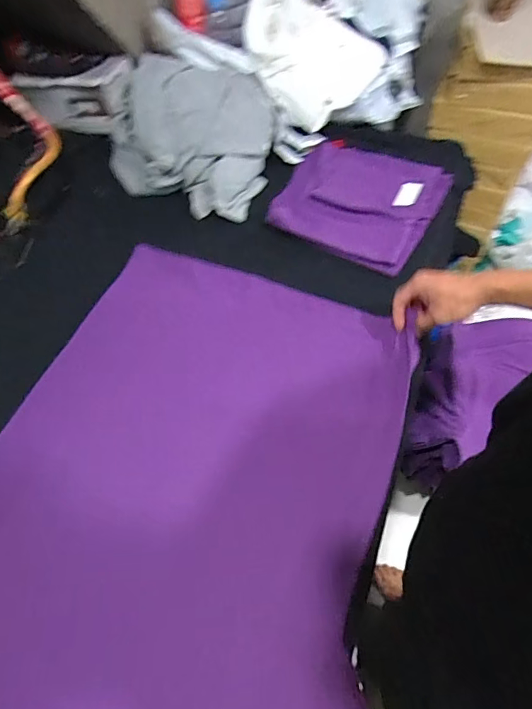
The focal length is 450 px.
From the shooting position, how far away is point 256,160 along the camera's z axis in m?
0.90

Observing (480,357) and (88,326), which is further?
(480,357)

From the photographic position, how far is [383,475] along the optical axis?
60.1cm

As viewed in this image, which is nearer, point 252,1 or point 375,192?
point 375,192

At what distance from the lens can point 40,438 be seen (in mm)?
608

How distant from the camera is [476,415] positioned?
0.98m

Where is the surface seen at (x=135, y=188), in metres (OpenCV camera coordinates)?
(-0.259, -0.330, 0.895)

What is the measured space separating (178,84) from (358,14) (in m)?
0.49

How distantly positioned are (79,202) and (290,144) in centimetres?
45.3

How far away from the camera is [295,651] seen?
528 mm

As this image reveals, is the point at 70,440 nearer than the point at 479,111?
Yes

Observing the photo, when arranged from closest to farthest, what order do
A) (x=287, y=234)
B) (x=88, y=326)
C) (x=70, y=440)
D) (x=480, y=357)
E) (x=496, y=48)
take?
1. (x=70, y=440)
2. (x=88, y=326)
3. (x=287, y=234)
4. (x=480, y=357)
5. (x=496, y=48)

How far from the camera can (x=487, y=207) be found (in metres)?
1.51

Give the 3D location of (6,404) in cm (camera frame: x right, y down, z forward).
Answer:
(-51.7, 10.0, 90.4)

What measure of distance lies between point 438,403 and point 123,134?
2.842 ft

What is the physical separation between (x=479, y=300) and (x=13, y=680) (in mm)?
706

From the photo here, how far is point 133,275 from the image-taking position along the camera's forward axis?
0.75m

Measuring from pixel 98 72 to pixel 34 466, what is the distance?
0.78 metres

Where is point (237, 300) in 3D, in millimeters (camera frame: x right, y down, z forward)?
(-47, -89, 751)

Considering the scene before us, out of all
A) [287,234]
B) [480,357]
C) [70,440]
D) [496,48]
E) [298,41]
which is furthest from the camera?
[496,48]

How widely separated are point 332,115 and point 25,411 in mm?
806

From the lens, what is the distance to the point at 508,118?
1288 millimetres

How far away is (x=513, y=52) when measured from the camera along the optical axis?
120.7 cm
